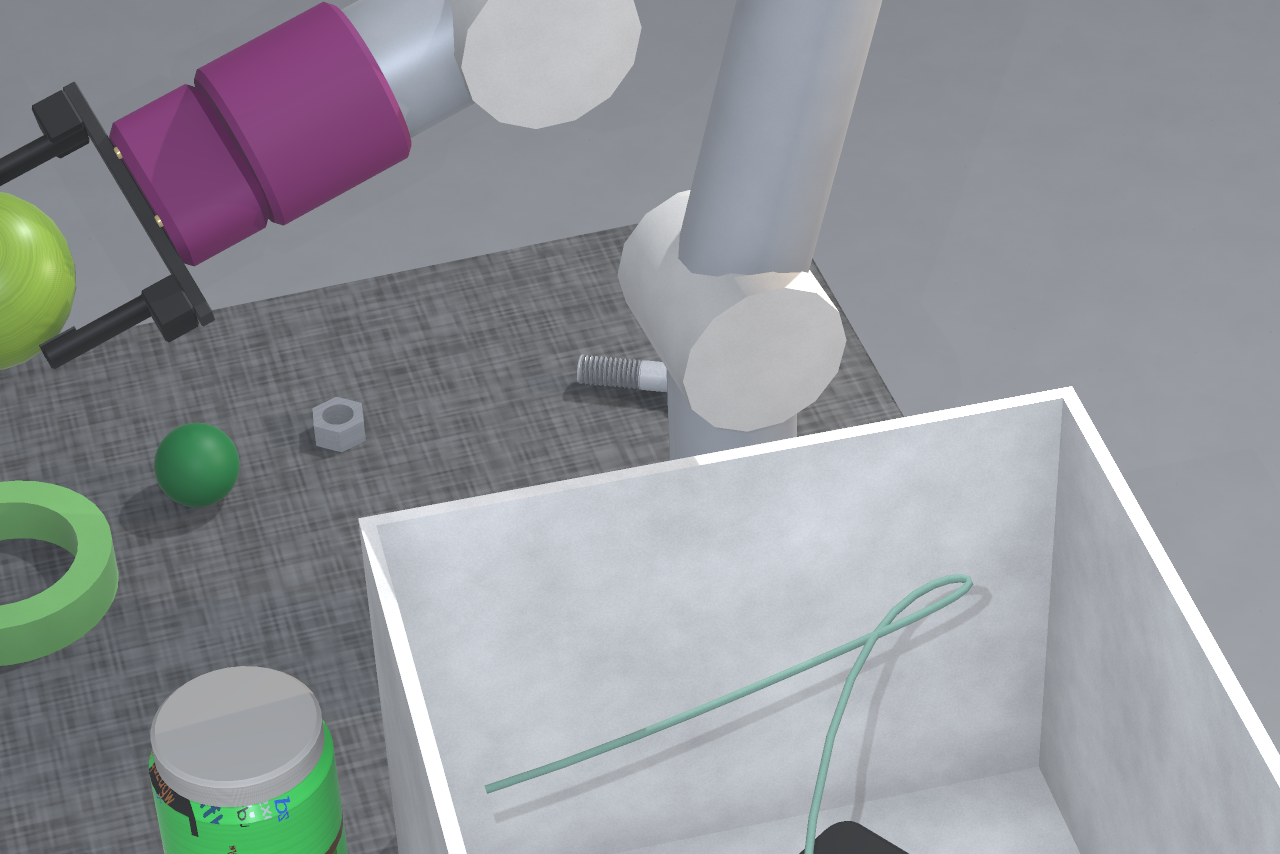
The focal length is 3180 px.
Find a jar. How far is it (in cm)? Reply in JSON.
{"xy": [245, 767], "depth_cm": 128.4}
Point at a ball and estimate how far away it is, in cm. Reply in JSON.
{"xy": [196, 465], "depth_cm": 158.4}
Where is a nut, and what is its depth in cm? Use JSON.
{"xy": [339, 424], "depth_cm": 163.9}
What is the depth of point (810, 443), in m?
1.294
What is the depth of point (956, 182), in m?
2.913
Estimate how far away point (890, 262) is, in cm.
282.3
